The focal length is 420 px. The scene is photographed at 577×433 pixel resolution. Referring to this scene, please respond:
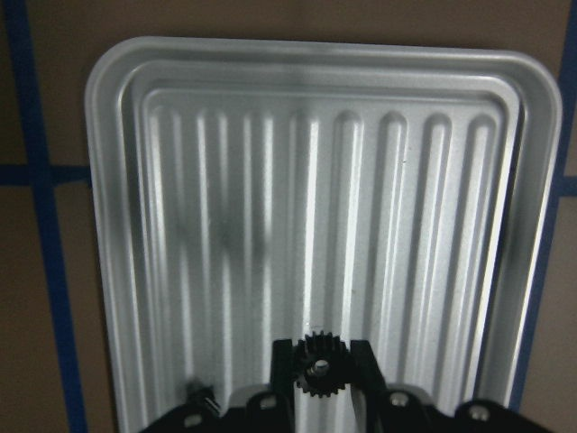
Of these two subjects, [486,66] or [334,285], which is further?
[334,285]

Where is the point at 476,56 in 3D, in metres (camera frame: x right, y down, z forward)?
(0.077, -0.067, 0.174)

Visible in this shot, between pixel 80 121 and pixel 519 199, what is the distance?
0.670ft

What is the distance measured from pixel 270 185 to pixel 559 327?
0.169 metres

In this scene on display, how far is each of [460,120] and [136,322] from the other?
182 mm

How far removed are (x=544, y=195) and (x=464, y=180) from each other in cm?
3.6

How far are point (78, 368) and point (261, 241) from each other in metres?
0.118

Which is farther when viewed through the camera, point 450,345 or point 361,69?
point 450,345

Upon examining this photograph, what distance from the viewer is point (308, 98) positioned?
0.604 feet

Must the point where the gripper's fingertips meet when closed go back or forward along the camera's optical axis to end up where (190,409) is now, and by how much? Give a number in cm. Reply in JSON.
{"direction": "back", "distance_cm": 5.1}

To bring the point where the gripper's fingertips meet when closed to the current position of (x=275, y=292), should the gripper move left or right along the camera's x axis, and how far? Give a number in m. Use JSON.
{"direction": "left", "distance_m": 0.019}

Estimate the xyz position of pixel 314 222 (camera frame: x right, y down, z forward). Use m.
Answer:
(0.011, 0.003, 0.199)

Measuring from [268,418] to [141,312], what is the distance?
121mm

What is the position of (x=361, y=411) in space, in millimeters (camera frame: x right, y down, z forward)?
(19, 51, 109)

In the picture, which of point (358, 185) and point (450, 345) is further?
point (450, 345)

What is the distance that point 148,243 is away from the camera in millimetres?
199

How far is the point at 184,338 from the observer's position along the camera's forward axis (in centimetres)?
21.3

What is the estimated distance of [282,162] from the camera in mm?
191

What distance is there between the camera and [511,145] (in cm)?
19.3

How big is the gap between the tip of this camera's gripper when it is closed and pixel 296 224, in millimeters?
67

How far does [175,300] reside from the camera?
8.15 inches

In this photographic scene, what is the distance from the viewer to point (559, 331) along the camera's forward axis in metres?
0.219

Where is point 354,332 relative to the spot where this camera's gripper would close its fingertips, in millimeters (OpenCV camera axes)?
(21, 2, 54)

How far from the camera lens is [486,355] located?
223mm

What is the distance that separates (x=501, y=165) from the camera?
0.641 ft
